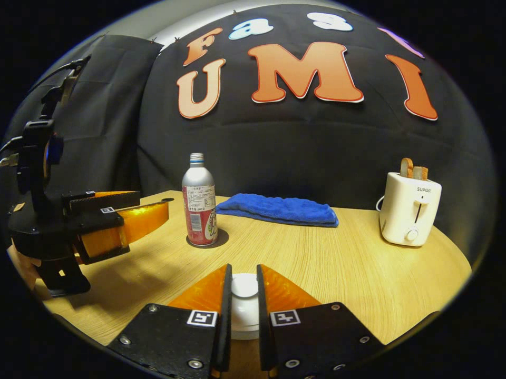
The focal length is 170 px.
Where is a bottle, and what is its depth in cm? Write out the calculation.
Location: (200, 202)
Edge pixels: (183, 201), (215, 198)
Size in pixels = √((215 - 183)² + (201 - 198)²) = 32 px
Physical size ≈ 6.1 cm
Depth = focal length × physical size / size in pixels = 170 × 6.1 / 32 = 32.4 cm
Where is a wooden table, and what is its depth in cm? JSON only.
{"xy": [325, 263], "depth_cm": 25.6}
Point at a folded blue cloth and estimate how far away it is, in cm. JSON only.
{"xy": [278, 209], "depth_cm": 48.8}
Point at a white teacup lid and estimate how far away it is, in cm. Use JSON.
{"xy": [244, 294], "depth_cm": 10.2}
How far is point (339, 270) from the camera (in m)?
0.227
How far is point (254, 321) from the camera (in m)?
0.078
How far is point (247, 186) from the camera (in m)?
0.652
